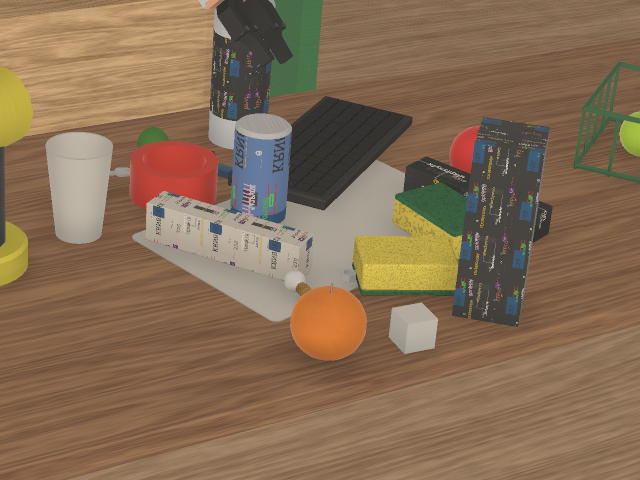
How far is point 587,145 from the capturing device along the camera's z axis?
86.94 inches

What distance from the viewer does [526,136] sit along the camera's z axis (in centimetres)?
172.1

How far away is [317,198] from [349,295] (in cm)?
33.1

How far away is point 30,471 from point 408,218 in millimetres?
624

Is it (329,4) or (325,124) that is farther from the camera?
(329,4)

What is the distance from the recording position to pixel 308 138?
6.999ft

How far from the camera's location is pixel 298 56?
121.62 inches

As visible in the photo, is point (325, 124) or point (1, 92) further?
point (325, 124)

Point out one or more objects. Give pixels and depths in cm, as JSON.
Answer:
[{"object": "cube", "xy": [413, 328], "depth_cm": 170.5}]

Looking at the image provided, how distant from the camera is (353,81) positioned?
15.081 ft

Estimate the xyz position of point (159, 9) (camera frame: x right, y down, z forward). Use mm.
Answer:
(-371, -532, 3811)

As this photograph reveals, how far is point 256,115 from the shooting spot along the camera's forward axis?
6.313ft

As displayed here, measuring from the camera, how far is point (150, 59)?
12.657 ft

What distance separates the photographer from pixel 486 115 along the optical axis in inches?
90.25

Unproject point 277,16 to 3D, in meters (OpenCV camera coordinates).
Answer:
(-0.039, -0.208, 1.533)

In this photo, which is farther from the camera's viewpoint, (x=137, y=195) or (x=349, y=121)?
(x=349, y=121)

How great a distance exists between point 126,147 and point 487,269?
57.2 cm

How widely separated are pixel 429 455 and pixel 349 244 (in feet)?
3.891
